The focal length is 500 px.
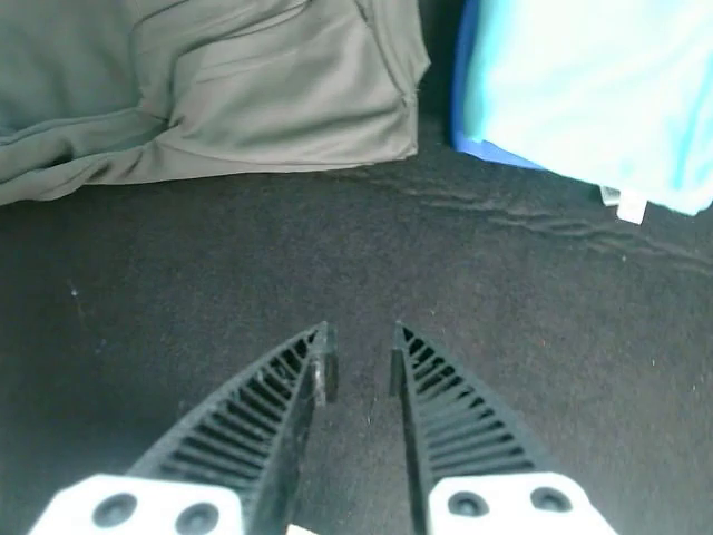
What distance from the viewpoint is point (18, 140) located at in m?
0.27

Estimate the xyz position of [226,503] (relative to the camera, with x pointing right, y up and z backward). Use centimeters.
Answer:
(-2.1, -3.4, -7.3)

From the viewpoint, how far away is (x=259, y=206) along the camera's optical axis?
291 mm

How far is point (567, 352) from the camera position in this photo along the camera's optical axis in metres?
0.31

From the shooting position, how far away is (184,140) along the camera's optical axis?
0.28 meters

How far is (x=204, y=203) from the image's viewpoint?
288mm

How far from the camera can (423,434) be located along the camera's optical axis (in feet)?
0.30

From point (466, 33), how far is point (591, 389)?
226mm

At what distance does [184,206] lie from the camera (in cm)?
28.7

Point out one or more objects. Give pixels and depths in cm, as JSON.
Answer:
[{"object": "grey shirt", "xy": [223, 100], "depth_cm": 27.6}]

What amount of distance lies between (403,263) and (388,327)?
3.9cm

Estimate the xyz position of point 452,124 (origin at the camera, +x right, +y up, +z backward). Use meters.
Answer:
(0.049, 0.084, -0.295)

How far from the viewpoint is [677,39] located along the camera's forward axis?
0.849 feet

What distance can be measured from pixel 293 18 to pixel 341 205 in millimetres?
106

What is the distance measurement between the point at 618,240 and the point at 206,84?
0.26 metres
